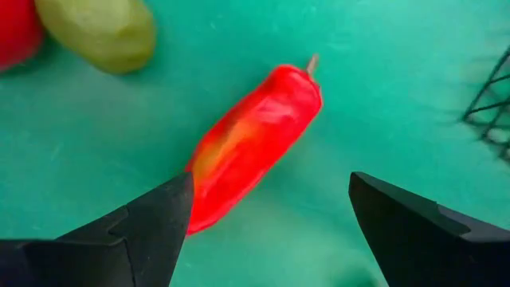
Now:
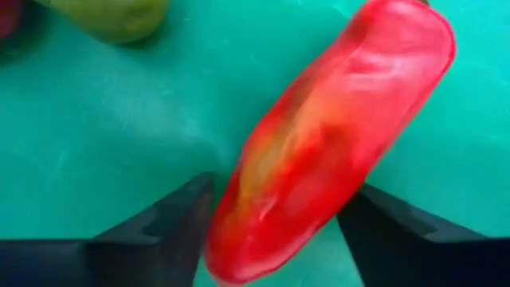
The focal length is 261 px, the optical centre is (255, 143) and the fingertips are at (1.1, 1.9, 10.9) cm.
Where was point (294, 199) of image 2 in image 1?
[225, 181]
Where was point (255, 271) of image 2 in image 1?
[199, 225]
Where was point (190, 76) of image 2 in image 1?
[163, 97]
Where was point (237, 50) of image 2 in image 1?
[198, 82]
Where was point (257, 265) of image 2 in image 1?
[201, 222]
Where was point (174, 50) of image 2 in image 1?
[153, 79]
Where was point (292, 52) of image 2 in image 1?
[234, 86]
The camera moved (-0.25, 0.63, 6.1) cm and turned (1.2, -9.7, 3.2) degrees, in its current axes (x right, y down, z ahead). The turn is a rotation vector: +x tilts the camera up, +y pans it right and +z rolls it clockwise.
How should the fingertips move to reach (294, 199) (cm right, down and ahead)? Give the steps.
Match in image 1: (225, 181)
Lens distortion: small
Without the rotation = (225, 181) rotated by (-1.2, 9.7, -3.2) degrees = (272, 187)
Shift in x = 272 - 294 = -22 px
Pixels from centre = 272 - 255 = 17 px
Depth = (focal length * move right - pixels from centre * move ahead) / shift = (261 * (-0.25) - 17 * 6.1) / (-22) = (-65.25 - 103.7) / (-22) = -168.95 / (-22) = 7.7 cm
Right of the camera = (x - centre x) * depth / focal length = (294 - 255) * 7.7 / 261 = 1.2 cm
Down from the camera = (y - centre y) * depth / focal length = (199 - 143) * 7.7 / 261 = 1.7 cm
From the fingertips = (right, down, depth) - fingertips = (1.2, 1.7, 7.7) - (1.1, 1.9, 10.9) = (0.1, -0.2, -3.2) cm
Would closing now pinch that exact spot? maybe
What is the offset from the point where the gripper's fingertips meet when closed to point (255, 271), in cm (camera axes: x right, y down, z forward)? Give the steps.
Match in image 1: (199, 225)
Lens distortion: small
Without the rotation = (199, 225) rotated by (-1.2, 9.7, -3.2) degrees = (248, 231)
Shift in y = 231 - 271 = -40 px
Pixels from centre = 231 - 143 = 88 px
Depth = (focal length * move down - pixels from centre * move ahead) / shift = (261 * 0.63 - 88 * 6.1) / (-40) = (164.43 - 536.8) / (-40) = -372.37 / (-40) = 9.3 cm
Right of the camera = (x - centre x) * depth / focal length = (255 - 255) * 9.3 / 261 = 0.0 cm
Down from the camera = (y - centre y) * depth / focal length = (271 - 143) * 9.3 / 261 = 4.6 cm
From the fingertips = (right, down, depth) - fingertips = (0.0, 4.6, 9.3) - (1.1, 1.9, 10.9) = (-1.1, 2.7, -1.6) cm
Would closing now pinch that exact spot? no
